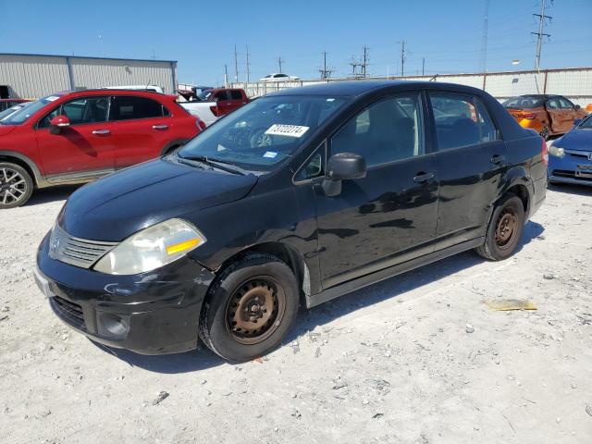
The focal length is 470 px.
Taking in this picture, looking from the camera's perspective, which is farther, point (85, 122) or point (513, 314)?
point (85, 122)

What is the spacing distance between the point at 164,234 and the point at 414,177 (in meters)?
1.96

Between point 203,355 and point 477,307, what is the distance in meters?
2.19

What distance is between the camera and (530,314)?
3.66 meters

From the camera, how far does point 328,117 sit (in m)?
3.27

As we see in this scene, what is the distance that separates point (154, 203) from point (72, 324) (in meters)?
0.86

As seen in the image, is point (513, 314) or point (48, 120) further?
point (48, 120)

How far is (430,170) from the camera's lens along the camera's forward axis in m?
3.71

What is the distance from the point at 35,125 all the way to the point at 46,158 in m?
0.52

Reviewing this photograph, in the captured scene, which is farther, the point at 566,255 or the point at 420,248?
the point at 566,255

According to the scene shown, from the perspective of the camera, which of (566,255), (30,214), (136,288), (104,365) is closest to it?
(136,288)

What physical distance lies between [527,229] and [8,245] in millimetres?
6133

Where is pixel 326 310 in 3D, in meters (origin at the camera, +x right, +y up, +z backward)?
(0.24, -0.70, -3.73)

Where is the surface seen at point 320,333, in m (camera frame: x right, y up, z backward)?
(0.18, -0.80, -3.39)

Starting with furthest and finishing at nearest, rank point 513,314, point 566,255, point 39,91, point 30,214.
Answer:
point 39,91, point 30,214, point 566,255, point 513,314

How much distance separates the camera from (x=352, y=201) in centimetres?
323

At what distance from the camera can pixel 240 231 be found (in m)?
2.75

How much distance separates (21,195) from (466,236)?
20.9 feet

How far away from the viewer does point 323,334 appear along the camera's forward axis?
3381 millimetres

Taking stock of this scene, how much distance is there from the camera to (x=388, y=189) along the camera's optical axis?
3428 millimetres

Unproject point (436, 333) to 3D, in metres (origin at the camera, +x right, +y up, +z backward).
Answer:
(1.01, -0.80, -3.39)

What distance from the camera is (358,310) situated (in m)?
3.73

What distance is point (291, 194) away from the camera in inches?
117
